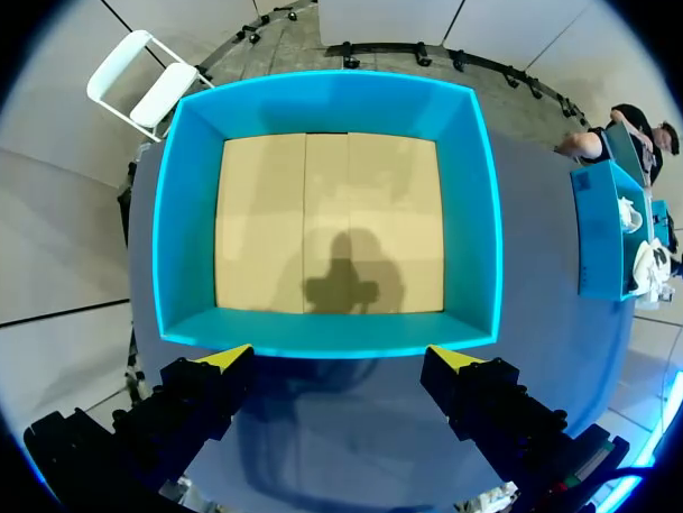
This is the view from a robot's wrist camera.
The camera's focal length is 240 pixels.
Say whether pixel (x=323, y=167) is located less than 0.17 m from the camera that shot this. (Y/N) N
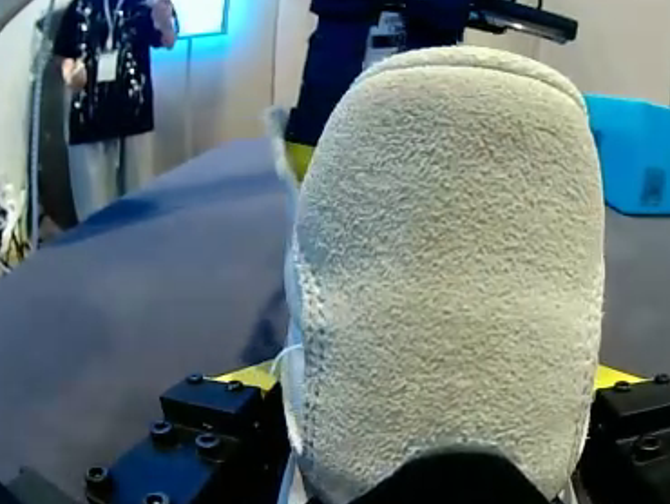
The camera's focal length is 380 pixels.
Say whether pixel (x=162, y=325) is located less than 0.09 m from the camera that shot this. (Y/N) N
